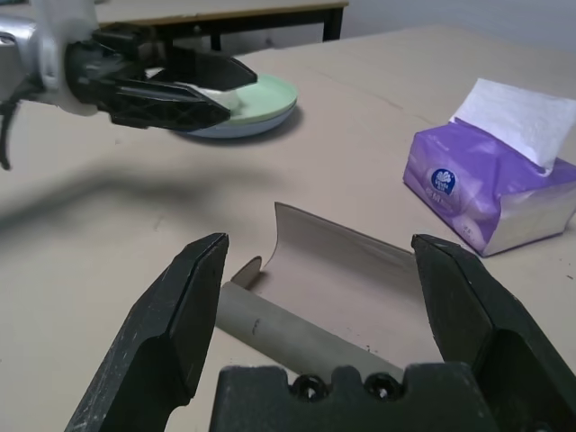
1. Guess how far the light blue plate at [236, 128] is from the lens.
roughly 408 millimetres
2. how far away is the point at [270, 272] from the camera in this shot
roughly 265 millimetres
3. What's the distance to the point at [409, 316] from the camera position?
roughly 244 millimetres
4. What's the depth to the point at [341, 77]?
roughly 641 millimetres
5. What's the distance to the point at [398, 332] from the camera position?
roughly 232 millimetres
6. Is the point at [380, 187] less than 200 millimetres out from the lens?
no
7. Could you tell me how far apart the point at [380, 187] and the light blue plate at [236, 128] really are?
roughly 175 millimetres
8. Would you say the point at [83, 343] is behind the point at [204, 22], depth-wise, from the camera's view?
no
